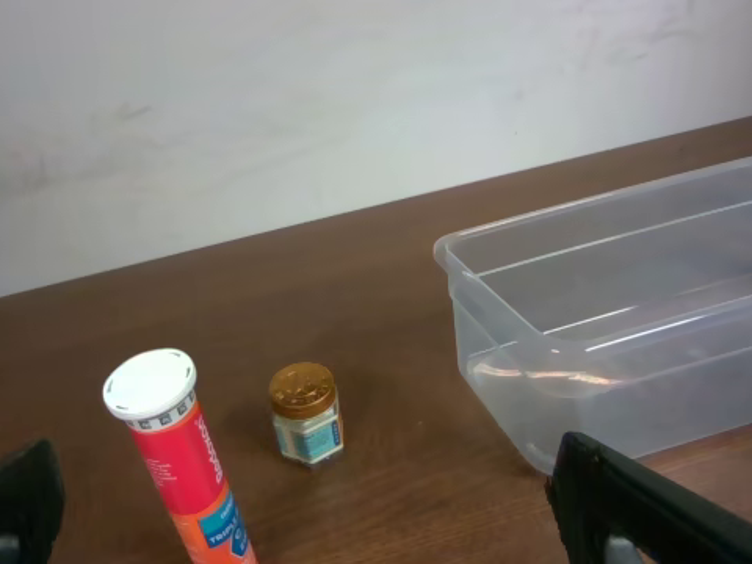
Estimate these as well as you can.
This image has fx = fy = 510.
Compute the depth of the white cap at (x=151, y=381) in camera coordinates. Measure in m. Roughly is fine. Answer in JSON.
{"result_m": 0.18}
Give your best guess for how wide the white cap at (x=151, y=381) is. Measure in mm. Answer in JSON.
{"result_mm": 32}
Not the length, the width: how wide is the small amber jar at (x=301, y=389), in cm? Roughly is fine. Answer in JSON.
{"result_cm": 4}
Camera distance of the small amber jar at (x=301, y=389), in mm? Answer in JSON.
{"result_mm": 292}
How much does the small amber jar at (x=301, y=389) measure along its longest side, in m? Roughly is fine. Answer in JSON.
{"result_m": 0.06}
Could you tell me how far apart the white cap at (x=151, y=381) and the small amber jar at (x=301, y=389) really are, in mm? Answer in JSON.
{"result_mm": 127}
